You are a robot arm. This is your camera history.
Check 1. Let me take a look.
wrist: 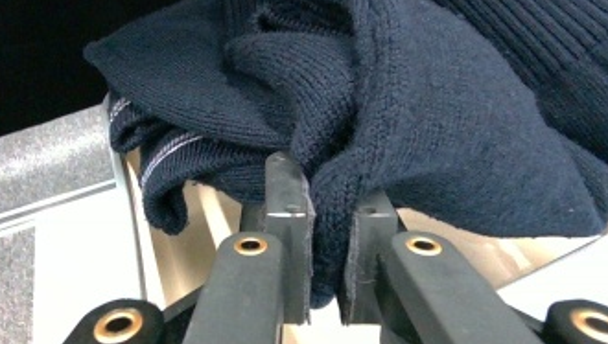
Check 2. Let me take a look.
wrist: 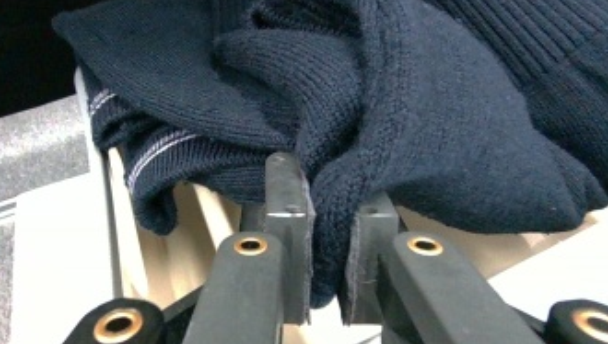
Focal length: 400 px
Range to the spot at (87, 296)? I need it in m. I'd say 0.208 m.
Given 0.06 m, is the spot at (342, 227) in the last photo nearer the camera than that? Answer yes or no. no
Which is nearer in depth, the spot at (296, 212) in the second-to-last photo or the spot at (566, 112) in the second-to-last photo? The spot at (296, 212) in the second-to-last photo, I think.
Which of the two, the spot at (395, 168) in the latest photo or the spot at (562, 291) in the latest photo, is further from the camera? The spot at (562, 291) in the latest photo is more distant.
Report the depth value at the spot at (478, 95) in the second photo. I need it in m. That's 0.104 m.
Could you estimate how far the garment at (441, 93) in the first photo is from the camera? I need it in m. Approximately 0.093 m.
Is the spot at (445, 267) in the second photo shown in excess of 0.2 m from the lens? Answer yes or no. no
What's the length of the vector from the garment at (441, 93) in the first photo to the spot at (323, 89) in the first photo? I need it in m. My estimate is 0.027 m.
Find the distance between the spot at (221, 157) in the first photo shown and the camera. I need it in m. About 0.119 m.
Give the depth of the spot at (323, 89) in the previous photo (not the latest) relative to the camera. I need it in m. 0.091 m or so.
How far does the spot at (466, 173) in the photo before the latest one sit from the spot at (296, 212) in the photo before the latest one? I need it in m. Somewhere around 0.045 m.
